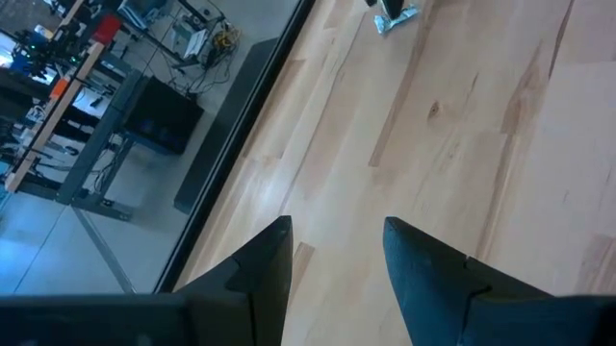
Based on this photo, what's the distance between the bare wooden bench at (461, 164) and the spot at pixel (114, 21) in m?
Roughly 3.8 m
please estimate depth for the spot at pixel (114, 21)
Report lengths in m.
Roughly 3.1 m
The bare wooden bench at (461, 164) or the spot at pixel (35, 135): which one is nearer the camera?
The bare wooden bench at (461, 164)
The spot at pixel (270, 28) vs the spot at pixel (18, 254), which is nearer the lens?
The spot at pixel (270, 28)
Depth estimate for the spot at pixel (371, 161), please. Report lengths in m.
Roughly 0.3 m
